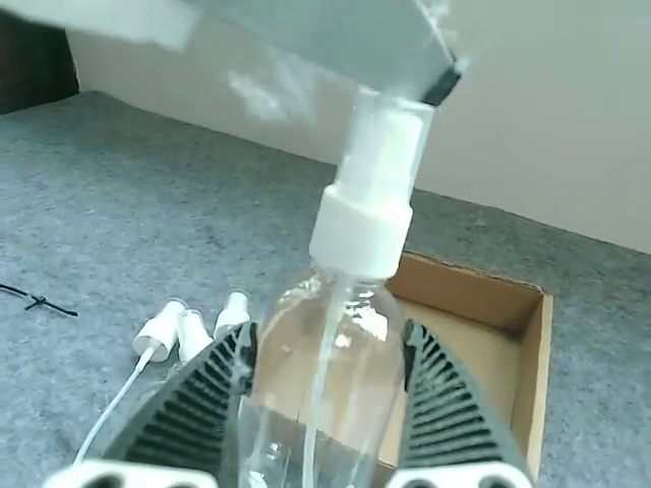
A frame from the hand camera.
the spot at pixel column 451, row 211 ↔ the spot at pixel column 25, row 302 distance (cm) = 37.0
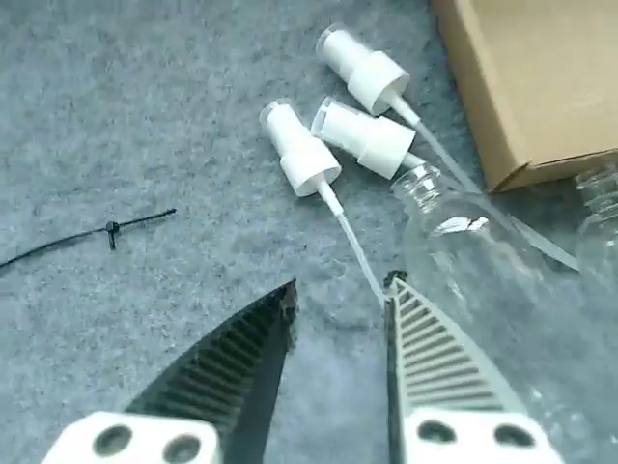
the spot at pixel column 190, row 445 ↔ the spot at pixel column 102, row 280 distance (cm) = 16.4
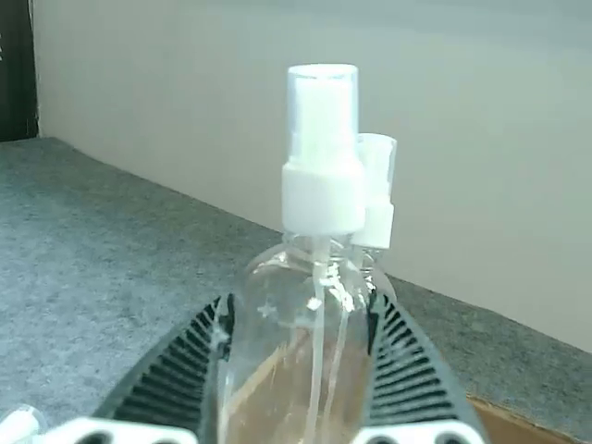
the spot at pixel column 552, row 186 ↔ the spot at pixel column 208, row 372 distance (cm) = 29.6
